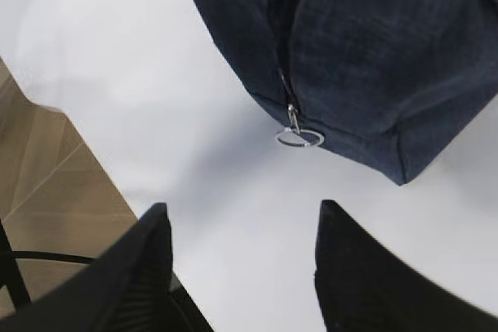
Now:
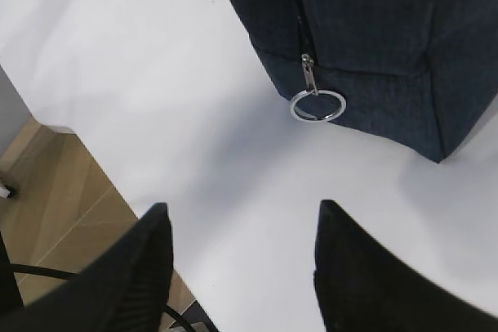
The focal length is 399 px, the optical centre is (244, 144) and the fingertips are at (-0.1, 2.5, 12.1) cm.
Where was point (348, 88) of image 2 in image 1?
[326, 132]
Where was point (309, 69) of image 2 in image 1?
[293, 114]
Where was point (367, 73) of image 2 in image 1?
[343, 131]
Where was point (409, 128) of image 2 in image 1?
[377, 163]
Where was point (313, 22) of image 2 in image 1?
[298, 92]
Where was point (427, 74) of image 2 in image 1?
[394, 135]
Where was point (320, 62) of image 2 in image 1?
[303, 113]
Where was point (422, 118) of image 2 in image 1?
[387, 162]
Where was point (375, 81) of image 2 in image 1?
[350, 136]
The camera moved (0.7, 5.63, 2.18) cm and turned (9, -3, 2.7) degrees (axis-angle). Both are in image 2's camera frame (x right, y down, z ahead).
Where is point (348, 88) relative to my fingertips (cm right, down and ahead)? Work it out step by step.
In image 1: (326, 132)
Lens distortion: small
Corrected for the turn = (326, 132) rotated by (-9, 3, -2.7) degrees = (350, 191)
Shift in y = 191 - 88 = 103 px
Pixels from centre = 191 - 144 = 47 px
Depth = (focal length * move down - pixels from centre * move ahead) / shift = (399 * 5.63 - 47 * 2.18) / 103 = (2246.37 - 102.46) / 103 = 2143.91 / 103 = 20.8 cm
Right of the camera = (x - centre x) * depth / focal length = (348 - 244) * 20.8 / 399 = 5.4 cm
Down from the camera = (y - centre y) * depth / focal length = (88 - 144) * 20.8 / 399 = -2.9 cm
From the fingertips = (right, down, depth) - fingertips = (5.4, -2.9, 20.8) - (-0.1, 2.5, 12.1) = (5.5, -5.4, 8.7) cm
Would the fingertips close on that exact spot? no
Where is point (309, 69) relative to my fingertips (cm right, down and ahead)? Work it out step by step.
In image 1: (293, 114)
Lens distortion: small
Corrected for the turn = (293, 114) rotated by (-9, 3, -2.7) degrees = (314, 174)
Shift in y = 174 - 69 = 105 px
Pixels from centre = 174 - 144 = 30 px
Depth = (focal length * move down - pixels from centre * move ahead) / shift = (399 * 5.63 - 30 * 2.18) / 105 = (2246.37 - 65.4) / 105 = 2180.97 / 105 = 20.8 cm
Right of the camera = (x - centre x) * depth / focal length = (309 - 244) * 20.8 / 399 = 3.4 cm
Down from the camera = (y - centre y) * depth / focal length = (69 - 144) * 20.8 / 399 = -3.9 cm
From the fingertips = (right, down, depth) - fingertips = (3.4, -3.9, 20.8) - (-0.1, 2.5, 12.1) = (3.5, -6.4, 8.7) cm
Would the fingertips close on that exact spot? no
